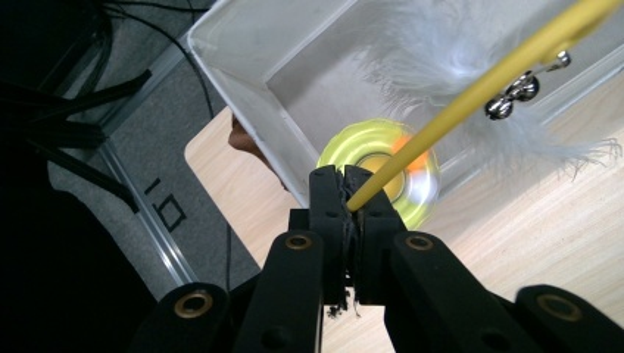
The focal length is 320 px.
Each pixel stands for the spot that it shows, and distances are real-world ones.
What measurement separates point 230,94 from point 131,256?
50.75 inches

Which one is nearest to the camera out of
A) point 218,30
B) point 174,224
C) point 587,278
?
point 218,30

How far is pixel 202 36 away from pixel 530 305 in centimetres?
35.5

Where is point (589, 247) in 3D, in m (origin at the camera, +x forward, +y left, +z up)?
(0.398, -0.349, -0.089)

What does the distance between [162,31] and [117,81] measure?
0.969ft

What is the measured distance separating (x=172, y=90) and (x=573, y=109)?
4.149ft

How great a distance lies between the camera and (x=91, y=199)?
1.382 meters

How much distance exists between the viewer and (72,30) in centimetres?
126.6

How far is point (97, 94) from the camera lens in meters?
1.211

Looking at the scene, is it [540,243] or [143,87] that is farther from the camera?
[143,87]

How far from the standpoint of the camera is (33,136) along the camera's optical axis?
1083 mm

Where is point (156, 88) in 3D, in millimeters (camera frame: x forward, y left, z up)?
(1287, 629, 356)

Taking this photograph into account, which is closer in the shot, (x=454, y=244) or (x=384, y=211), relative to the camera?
(x=384, y=211)

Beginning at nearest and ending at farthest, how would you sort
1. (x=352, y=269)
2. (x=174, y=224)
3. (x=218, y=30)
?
(x=352, y=269) → (x=218, y=30) → (x=174, y=224)

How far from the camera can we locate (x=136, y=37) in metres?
1.308

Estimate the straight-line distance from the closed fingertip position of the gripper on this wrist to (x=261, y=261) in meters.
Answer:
0.435

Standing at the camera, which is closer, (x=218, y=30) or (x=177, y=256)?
(x=218, y=30)

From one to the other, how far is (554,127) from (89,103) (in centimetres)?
141.6

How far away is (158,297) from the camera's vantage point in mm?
1308

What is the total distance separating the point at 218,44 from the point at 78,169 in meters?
1.137

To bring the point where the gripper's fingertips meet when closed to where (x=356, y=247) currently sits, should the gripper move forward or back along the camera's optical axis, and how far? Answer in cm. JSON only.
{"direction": "back", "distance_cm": 2.5}

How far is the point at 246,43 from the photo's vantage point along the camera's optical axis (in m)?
0.389

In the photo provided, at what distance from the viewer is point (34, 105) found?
111.3cm

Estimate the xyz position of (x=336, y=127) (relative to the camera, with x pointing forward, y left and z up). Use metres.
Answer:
(0.474, -0.036, 0.074)

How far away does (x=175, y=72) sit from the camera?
1261 mm

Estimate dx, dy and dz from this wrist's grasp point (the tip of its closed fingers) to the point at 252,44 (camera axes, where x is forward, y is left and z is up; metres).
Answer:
(0.286, 0.084, 0.173)

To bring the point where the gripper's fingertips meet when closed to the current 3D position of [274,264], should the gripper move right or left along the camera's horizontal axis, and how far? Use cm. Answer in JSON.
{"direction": "left", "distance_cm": 1.7}
